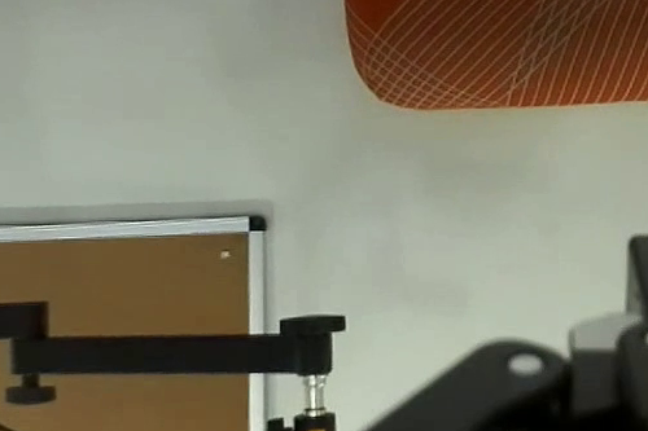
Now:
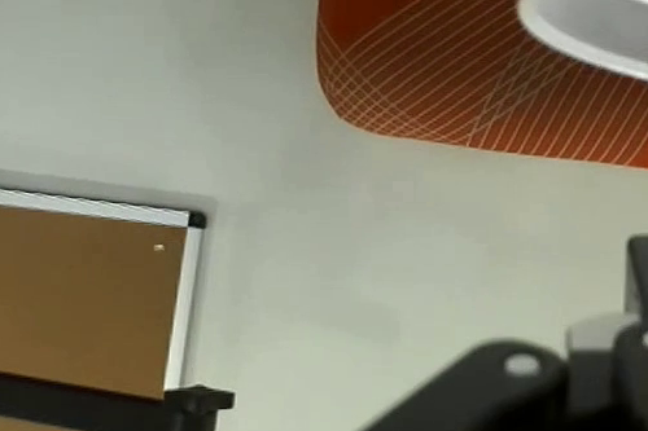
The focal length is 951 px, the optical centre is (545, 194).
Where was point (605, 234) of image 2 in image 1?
out of view
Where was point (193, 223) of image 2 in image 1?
[254, 227]
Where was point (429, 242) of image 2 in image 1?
[483, 209]
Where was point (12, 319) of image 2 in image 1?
hidden
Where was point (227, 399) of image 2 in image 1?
[338, 321]
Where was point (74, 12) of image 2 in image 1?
[110, 43]
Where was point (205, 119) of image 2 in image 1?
[250, 125]
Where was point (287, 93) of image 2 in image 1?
[324, 87]
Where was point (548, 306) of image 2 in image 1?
[607, 252]
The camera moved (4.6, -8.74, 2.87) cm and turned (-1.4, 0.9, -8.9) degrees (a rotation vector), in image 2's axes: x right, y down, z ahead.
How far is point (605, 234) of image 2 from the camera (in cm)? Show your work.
In image 1: out of view, so can't triangulate
Depth by eye ≈ 118.6 cm
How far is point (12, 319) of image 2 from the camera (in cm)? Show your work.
In image 1: hidden, so can't triangulate
Depth by eye ≈ 123.1 cm
